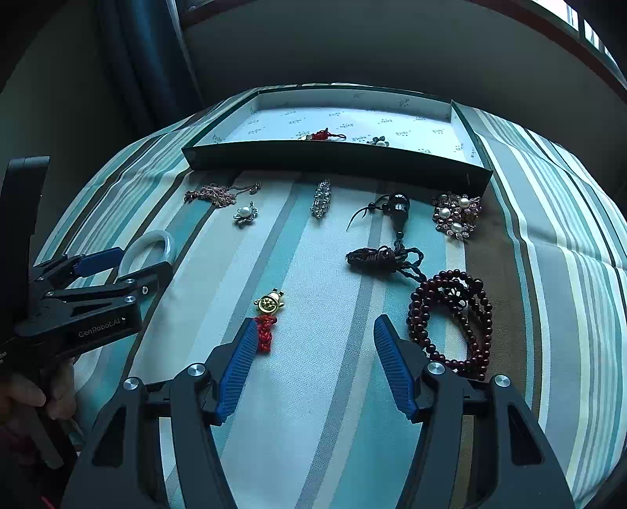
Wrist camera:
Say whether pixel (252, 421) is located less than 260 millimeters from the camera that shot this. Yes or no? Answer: yes
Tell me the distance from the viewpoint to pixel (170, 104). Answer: 605 millimeters
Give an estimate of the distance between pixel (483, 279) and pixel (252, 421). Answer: 176 millimeters
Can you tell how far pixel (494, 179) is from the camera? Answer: 202 millimeters
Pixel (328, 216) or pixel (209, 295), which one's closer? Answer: pixel (209, 295)
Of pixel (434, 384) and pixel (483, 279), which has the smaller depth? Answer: pixel (434, 384)
